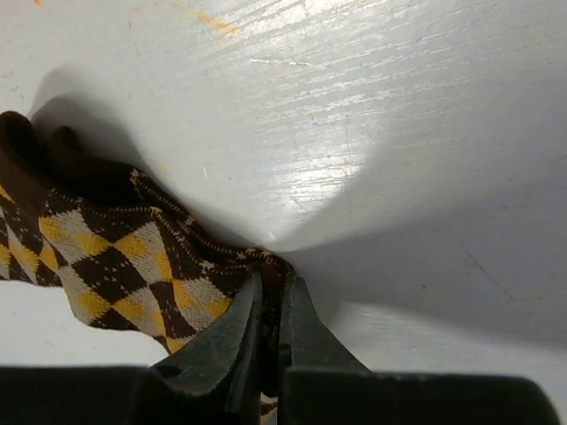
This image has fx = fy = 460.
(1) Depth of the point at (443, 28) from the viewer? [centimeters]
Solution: ~9.7 centimeters
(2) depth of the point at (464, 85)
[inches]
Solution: ~3.9 inches
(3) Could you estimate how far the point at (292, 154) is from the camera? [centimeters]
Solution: ~13.1 centimeters
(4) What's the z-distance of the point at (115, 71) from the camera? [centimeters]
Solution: ~15.1 centimeters
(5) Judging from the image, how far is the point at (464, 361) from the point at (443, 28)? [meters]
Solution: ~0.095 meters
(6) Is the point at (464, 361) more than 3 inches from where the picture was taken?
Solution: yes
